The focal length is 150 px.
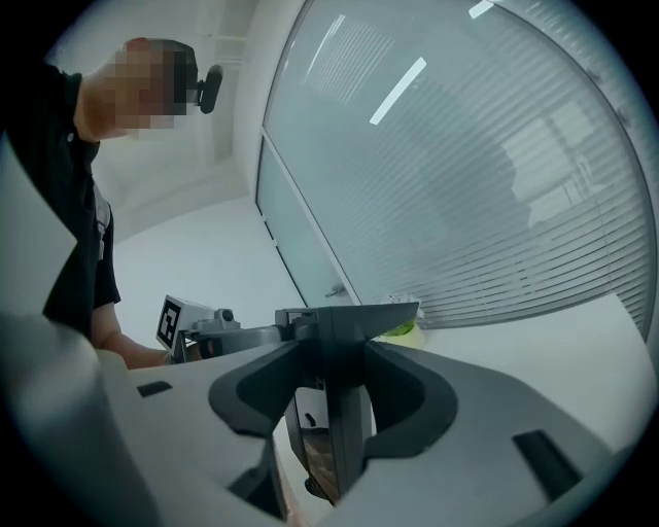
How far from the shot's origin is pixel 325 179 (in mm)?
664

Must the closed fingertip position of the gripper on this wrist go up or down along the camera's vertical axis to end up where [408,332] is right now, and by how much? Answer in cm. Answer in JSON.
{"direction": "down", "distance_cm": 16.4}

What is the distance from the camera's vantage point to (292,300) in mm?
1551

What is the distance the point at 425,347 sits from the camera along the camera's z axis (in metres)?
0.428

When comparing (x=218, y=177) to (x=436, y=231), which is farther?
(x=218, y=177)

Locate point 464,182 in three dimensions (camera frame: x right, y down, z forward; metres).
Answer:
(0.334, -0.197, 0.289)

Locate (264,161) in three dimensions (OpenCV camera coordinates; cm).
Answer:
(-56.2, -85.7, 112.5)

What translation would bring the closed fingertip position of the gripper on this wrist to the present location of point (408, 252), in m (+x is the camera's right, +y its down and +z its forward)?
(0.272, -0.085, 0.392)

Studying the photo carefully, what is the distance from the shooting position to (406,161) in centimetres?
38.1

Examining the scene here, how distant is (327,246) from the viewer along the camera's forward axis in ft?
2.691

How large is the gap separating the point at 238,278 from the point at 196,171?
168.0 centimetres

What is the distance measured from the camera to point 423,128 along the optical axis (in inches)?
11.81

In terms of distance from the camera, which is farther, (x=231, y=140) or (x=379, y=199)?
(x=231, y=140)

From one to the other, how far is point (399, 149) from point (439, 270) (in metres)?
0.389

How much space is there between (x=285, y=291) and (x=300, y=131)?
4.474 feet

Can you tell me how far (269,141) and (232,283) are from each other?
1.290 m

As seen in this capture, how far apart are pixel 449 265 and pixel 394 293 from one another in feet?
0.847

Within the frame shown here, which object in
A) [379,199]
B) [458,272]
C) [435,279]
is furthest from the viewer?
[379,199]

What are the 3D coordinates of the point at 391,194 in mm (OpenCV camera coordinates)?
(199, -221, 462)

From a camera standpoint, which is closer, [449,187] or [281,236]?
[449,187]

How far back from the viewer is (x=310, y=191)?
781 millimetres

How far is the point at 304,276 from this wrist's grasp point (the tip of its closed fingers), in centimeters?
122.2

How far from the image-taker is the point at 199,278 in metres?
1.268

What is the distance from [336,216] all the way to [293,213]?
0.443 m

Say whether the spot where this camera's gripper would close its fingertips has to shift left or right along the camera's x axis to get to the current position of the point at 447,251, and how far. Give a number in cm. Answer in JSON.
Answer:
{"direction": "right", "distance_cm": 35.0}

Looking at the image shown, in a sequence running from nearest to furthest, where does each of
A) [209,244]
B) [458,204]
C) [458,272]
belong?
[458,204] < [458,272] < [209,244]

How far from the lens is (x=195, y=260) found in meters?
1.292
